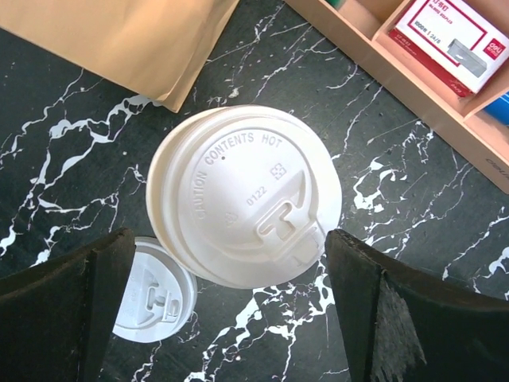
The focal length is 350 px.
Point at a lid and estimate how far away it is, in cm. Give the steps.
Position in the image: (250, 191)
Edge pixels: (246, 287), (256, 106)
Size in pixels = √((256 − 246)² + (287 − 106)²) = 181 px
Actual size ≈ 8.5 cm
Depth = focal length × actual size / size in pixels = 350 × 8.5 / 181 = 16.4 cm
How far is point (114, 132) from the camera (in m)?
0.281
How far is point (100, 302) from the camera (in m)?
0.116
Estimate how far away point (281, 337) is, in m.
0.294
